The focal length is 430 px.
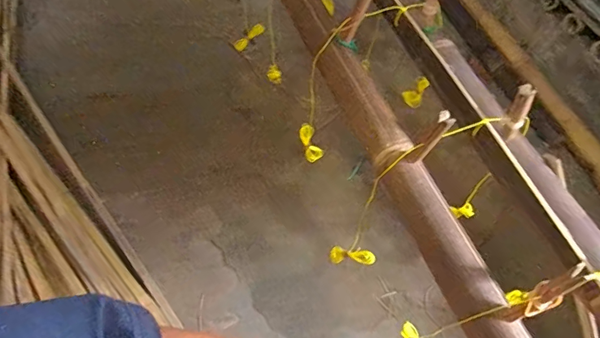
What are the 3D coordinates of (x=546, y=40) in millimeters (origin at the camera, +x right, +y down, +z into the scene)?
(873, -453, 1524)

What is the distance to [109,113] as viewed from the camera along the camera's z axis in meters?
1.477

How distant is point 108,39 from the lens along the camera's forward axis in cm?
147.1

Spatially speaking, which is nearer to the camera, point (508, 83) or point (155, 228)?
point (155, 228)

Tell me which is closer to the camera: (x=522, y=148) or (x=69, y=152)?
(x=522, y=148)

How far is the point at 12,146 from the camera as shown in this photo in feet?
4.300

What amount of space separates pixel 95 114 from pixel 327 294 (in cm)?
98.5

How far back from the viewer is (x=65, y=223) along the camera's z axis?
1328mm

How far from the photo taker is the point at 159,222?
4.515 feet

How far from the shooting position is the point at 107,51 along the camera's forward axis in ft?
4.893

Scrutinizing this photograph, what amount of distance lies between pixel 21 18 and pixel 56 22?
0.402 ft

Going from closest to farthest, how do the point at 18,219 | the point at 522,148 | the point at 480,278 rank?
the point at 480,278 < the point at 522,148 < the point at 18,219

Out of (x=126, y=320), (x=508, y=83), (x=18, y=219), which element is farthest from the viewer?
(x=508, y=83)

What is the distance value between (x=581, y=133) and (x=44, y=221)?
69.94 inches

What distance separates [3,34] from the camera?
148.1cm

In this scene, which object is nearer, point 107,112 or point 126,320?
point 126,320

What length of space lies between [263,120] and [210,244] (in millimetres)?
456

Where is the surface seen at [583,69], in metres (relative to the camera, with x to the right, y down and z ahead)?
(0.946, -0.332, 1.435)

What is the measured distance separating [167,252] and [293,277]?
39.9 cm

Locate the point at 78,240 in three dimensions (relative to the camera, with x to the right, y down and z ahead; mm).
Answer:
(-685, 221, 1333)

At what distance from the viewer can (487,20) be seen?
1.700 meters

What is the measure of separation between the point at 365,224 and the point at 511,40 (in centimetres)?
94.5

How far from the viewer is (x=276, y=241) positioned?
1.355 metres
